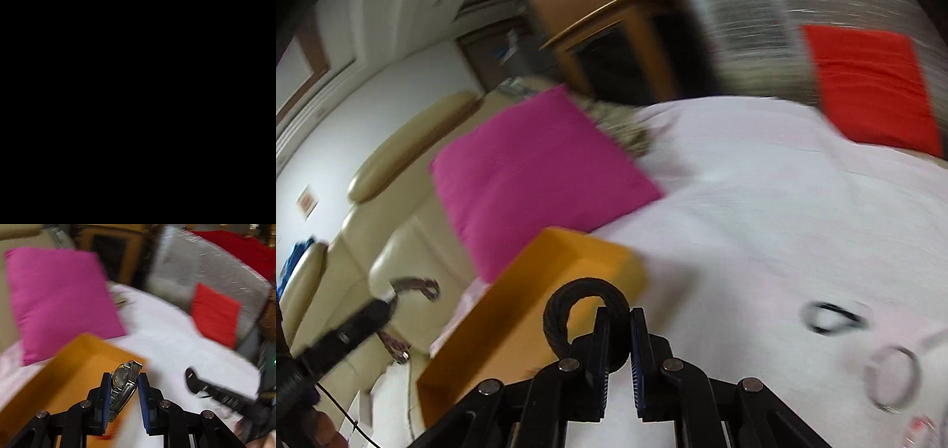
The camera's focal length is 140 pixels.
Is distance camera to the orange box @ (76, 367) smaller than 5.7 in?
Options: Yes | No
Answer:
No
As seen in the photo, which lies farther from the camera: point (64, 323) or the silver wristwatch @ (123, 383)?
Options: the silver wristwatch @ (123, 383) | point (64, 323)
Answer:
point (64, 323)
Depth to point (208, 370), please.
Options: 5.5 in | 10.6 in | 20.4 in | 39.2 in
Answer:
20.4 in
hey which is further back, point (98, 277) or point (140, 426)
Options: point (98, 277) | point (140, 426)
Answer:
point (98, 277)
